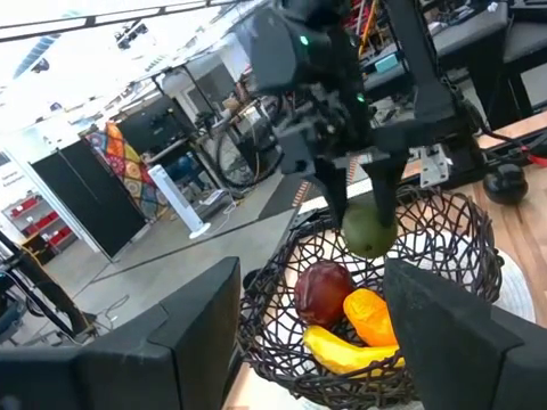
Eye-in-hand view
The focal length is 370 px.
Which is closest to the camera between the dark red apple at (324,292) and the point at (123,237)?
the dark red apple at (324,292)
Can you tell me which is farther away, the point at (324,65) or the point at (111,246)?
the point at (111,246)
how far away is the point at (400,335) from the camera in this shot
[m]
0.09 metres
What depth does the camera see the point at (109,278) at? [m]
4.50 metres
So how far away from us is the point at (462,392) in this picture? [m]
0.07 metres
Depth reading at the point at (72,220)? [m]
4.74 metres
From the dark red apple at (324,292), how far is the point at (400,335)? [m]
0.39 metres
